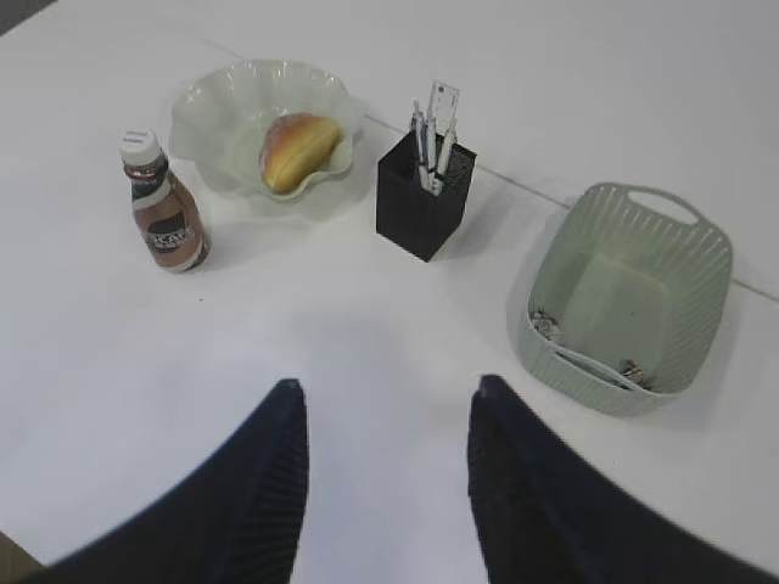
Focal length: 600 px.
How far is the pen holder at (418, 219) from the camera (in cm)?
66.0
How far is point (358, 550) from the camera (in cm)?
48.9
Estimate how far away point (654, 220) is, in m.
0.615
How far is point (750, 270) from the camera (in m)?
0.660
